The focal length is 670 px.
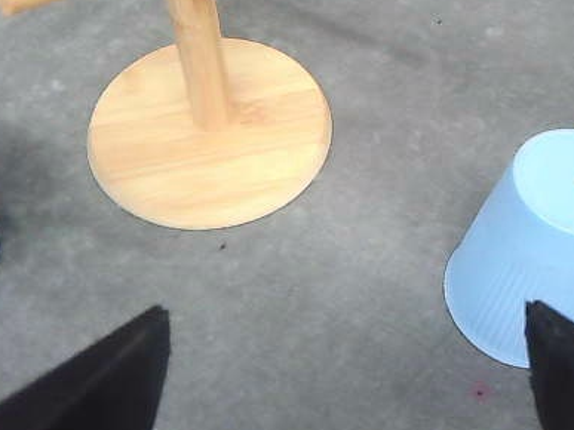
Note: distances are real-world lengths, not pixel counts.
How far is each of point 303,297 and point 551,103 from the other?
0.724ft

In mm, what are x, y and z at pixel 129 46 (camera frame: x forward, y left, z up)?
(478, 110, 119)

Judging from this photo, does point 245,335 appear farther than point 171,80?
No

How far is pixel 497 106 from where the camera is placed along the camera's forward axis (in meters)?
0.440

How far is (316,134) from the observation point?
0.416 meters

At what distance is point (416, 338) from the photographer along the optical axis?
355mm

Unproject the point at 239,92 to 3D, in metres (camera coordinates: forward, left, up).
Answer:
(0.433, 0.031, 0.079)

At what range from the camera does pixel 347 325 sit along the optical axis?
360 millimetres

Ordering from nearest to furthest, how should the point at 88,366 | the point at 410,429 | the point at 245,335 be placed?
the point at 88,366 < the point at 410,429 < the point at 245,335

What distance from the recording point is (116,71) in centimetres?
46.5

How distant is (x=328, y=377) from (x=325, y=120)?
0.532 feet

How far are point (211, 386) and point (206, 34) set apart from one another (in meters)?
0.180

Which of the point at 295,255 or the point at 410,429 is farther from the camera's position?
the point at 295,255

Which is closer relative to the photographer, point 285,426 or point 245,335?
point 285,426

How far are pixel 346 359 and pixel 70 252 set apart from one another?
164 mm

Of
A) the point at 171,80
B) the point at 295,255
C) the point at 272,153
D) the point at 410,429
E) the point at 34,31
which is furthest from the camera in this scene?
the point at 34,31

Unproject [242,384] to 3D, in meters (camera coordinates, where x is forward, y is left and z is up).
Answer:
(0.345, 0.022, -0.084)

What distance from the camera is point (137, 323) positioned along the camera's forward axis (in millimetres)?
119

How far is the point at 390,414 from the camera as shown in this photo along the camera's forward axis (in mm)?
334

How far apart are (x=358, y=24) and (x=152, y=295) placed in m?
0.249

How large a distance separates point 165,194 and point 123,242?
0.114 ft

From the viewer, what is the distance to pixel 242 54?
0.453 metres

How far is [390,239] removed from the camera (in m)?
0.387
